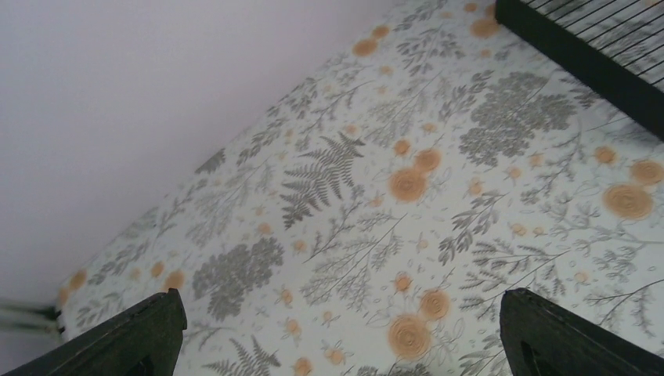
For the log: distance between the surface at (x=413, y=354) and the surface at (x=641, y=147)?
Looks like 12.8 inches.
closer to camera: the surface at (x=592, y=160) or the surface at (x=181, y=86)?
The surface at (x=592, y=160) is the nearer one.
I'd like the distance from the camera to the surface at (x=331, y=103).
20.3 inches, roughly.
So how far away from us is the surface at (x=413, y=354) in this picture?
13.0 inches or so.
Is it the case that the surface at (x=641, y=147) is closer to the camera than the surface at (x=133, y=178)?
Yes
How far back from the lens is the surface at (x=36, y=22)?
Maybe 12.5 inches.
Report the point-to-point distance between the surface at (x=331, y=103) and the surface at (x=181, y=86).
Straight line: 8.3 inches.
